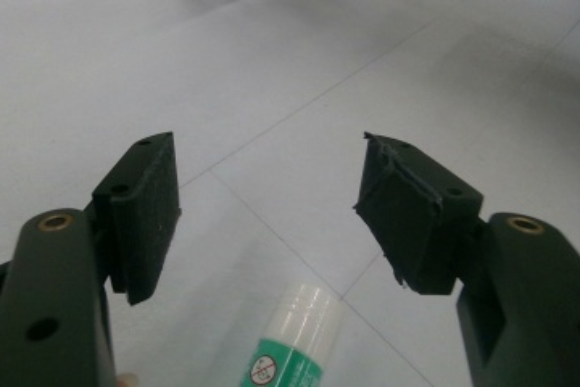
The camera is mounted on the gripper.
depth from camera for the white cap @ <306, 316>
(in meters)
0.129m
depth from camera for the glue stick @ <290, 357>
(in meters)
0.119m
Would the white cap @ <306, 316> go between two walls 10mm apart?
no
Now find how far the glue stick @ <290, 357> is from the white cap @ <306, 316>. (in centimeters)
1.6cm
